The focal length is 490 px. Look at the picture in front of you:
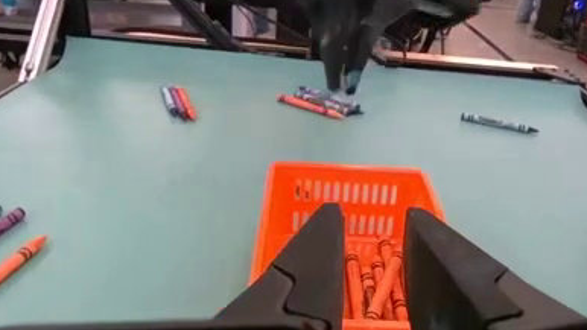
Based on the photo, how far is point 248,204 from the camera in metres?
0.405

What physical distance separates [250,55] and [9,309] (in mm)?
499

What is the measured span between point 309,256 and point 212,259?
278 mm

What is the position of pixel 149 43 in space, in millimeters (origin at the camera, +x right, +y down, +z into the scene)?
(-212, -182, 745)

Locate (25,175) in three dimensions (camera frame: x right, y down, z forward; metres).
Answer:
(-0.222, 0.008, 0.427)

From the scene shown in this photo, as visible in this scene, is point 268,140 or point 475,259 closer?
point 475,259

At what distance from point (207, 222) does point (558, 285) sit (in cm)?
25.8

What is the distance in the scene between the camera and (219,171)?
0.448 meters

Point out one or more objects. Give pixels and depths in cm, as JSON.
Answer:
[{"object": "orange tray", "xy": [361, 248], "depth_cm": 35.1}]

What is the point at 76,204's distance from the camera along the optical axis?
0.395 m

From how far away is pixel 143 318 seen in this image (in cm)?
29.9

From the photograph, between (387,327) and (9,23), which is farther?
(9,23)

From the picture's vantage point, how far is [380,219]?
36.2 cm

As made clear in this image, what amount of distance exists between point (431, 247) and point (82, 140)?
18.14 inches

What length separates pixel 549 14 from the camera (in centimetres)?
403.3

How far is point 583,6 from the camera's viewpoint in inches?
151.18

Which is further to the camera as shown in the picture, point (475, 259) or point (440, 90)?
point (440, 90)

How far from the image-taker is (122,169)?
443 millimetres
